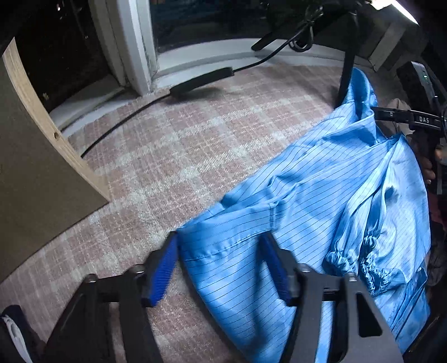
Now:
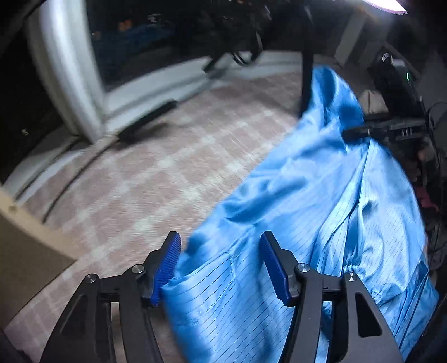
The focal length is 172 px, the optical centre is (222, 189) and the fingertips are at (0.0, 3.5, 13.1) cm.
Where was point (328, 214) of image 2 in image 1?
[356, 190]
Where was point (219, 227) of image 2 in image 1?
[263, 182]
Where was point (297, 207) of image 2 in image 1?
[333, 177]
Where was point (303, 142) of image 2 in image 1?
[336, 129]
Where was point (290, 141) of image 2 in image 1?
[325, 125]
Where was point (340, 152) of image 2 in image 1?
[368, 145]
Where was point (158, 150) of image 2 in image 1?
[209, 110]
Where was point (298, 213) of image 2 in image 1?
[333, 183]
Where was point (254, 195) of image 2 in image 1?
[295, 160]
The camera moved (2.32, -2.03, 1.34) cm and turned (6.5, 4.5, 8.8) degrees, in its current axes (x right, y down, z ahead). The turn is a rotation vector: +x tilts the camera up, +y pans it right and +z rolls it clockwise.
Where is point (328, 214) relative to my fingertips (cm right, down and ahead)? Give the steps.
In image 1: (356, 190)
Lens distortion: too large to triangulate
Depth ≈ 12.5 cm
Right of the camera ≈ 9.1 cm
Down from the camera ≈ 2.1 cm
Offset = (right, down, depth) − fingertips = (9.1, 2.1, 12.5) − (0.0, 3.5, 13.1) = (9.1, -1.4, -0.6) cm
Would closing now pinch that exact spot? no
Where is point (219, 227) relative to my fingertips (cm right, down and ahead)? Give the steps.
In image 1: (263, 182)
Lens distortion: small
With the camera's turn undone = (263, 182) rotated by (-6.5, -4.5, -8.8) degrees = (249, 196)
Disparity in y = 196 − 227 = -31 px
Pixels from centre = 196 − 189 = 7 px
Depth = (focal length × move down − pixels from centre × move ahead) ÷ disparity = (172 × (-2.03) − 7 × 1.34) ÷ (-31) = (-349.16 − 9.38) ÷ (-31) = -358.54 ÷ (-31) = 11.6 cm
Right of the camera = (x − centre x) × depth ÷ focal length = (219 − 222) × 11.6 ÷ 172 = -0.2 cm
Down from the camera = (y − centre y) × depth ÷ focal length = (227 − 189) × 11.6 ÷ 172 = 2.6 cm
Offset = (right, down, depth) − fingertips = (-0.2, 2.6, 11.6) − (0.0, 3.5, 13.1) = (-0.2, -0.9, -1.5) cm
Would closing now pinch that exact spot? maybe
